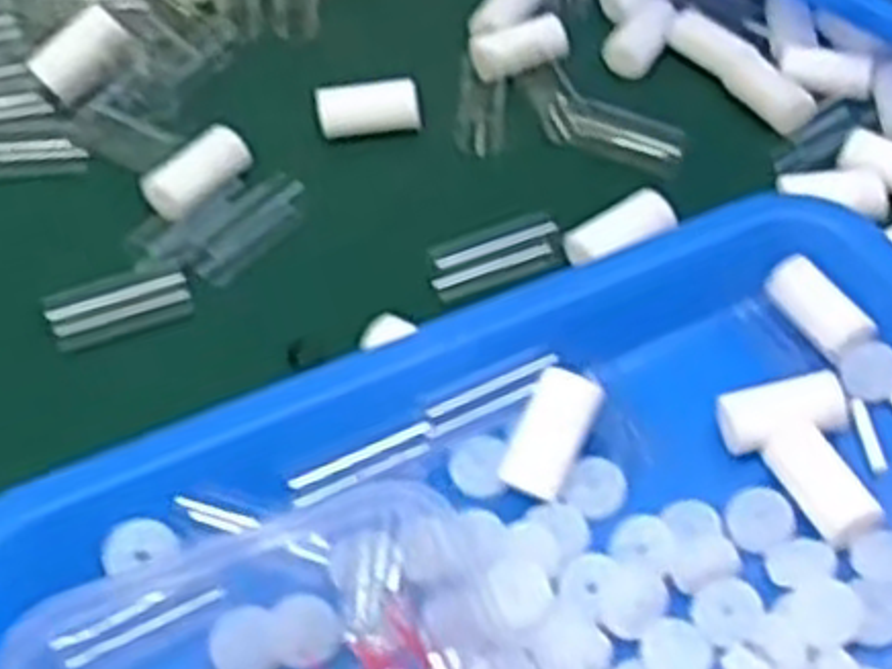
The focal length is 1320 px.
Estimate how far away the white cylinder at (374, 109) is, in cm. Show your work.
Edge pixels: (316, 115), (418, 102)
True size ≈ 4.4 cm
Apparent size = √((418 − 316)² + (115 − 102)²) = 103 px
Distance from the camera = focal length × true size ÷ apparent size = 1320 × 4.4 ÷ 103 = 56.4 cm
